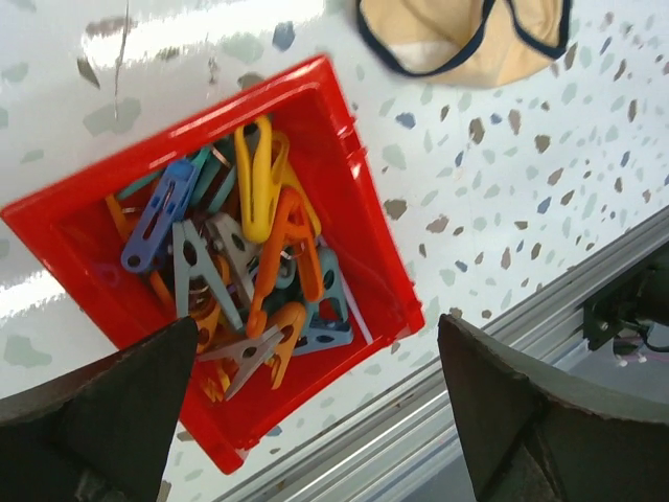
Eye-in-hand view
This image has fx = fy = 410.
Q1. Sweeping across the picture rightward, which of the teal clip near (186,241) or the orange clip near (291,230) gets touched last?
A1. the orange clip

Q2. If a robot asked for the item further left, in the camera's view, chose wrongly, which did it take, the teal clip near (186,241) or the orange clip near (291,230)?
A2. the orange clip

